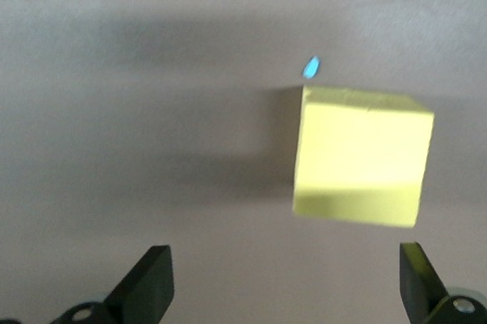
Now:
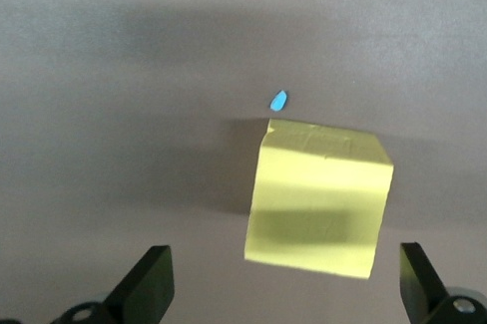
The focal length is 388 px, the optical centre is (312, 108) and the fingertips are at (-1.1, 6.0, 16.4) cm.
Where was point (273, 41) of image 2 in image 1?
[302, 10]
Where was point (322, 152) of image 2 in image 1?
[364, 105]
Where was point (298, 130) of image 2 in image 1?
[334, 92]
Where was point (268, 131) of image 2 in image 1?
[305, 95]
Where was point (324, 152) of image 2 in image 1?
[366, 105]
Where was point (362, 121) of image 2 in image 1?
[394, 82]
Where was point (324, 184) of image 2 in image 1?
[369, 136]
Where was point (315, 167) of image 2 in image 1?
[359, 120]
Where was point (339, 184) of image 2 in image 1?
[383, 135]
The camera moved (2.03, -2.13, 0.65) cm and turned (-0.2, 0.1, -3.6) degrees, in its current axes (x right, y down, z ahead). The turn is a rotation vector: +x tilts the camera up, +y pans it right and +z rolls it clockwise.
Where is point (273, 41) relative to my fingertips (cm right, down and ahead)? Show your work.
In image 1: (302, 10)
Lens distortion: small
Corrected for the turn = (302, 10) rotated by (0.2, -0.1, 3.6) degrees = (308, 8)
Parallax in x = 308 - 273 = 35 px
Pixels from centre = 308 - 312 = -4 px
Depth = (focal length * move right - pixels from centre * move ahead) / parallax = (388 * 2.03 - (-4) * 0.65) / 35 = (787.64 - (-2.6)) / 35 = 790.24 / 35 = 22.6 cm
Right of the camera = (x - centre x) * depth / focal length = (273 - 312) * 22.6 / 388 = -2.3 cm
Down from the camera = (y - centre y) * depth / focal length = (41 - 108) * 22.6 / 388 = -3.9 cm
Offset = (right, down, depth) - fingertips = (-2.3, -3.9, 22.6) - (-1.1, 6.0, 16.4) = (-1.2, -9.9, 6.2) cm
Between the fingers? no
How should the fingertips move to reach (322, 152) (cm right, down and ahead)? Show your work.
In image 1: (364, 105)
Lens distortion: small
Corrected for the turn = (364, 105) rotated by (0.2, -0.1, 3.6) degrees = (363, 107)
Parallax in y = 107 - 152 = -45 px
Pixels from centre = 107 - 108 = -1 px
Depth = (focal length * move down - pixels from centre * move ahead) / parallax = (388 * (-2.13) - (-1) * 0.65) / (-45) = (-826.44 - (-0.65)) / (-45) = -825.79 / (-45) = 18.4 cm
Right of the camera = (x - centre x) * depth / focal length = (322 - 312) * 18.4 / 388 = 0.5 cm
Down from the camera = (y - centre y) * depth / focal length = (152 - 108) * 18.4 / 388 = 2.1 cm
Offset = (right, down, depth) - fingertips = (0.5, 2.1, 18.4) - (-1.1, 6.0, 16.4) = (1.6, -3.9, 2.0) cm
Between the fingers? no
